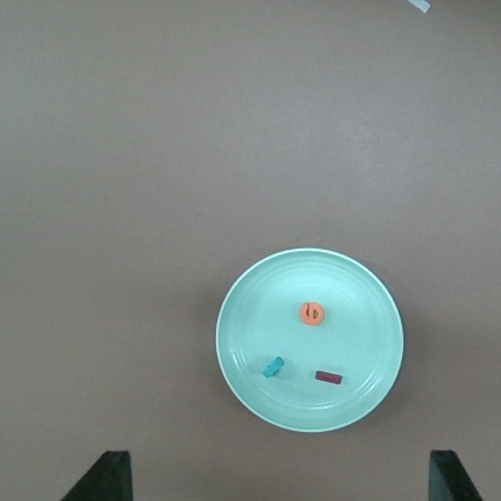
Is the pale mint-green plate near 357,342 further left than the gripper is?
Nope

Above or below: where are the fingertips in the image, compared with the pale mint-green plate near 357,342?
Below.

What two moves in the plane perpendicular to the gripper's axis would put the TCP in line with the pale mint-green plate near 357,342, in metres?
Right by 0.056 m / down by 0.048 m.

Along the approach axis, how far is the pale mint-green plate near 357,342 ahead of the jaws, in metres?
Roughly 0.376 m.

